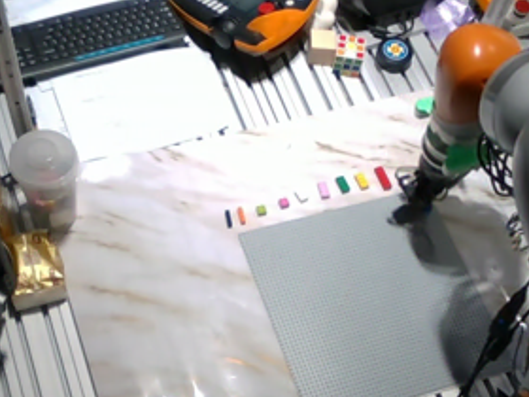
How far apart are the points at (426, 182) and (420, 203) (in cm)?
8.0
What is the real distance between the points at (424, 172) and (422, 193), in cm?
7.1
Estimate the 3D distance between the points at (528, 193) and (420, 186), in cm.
66.4
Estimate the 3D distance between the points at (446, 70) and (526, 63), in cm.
19.4
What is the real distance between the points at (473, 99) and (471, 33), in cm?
9.1
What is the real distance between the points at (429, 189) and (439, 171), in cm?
8.2
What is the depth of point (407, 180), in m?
1.509
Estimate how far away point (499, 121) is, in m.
1.066
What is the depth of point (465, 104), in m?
1.247
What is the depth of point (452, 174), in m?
1.459
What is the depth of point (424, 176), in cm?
149.3
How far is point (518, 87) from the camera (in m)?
1.042
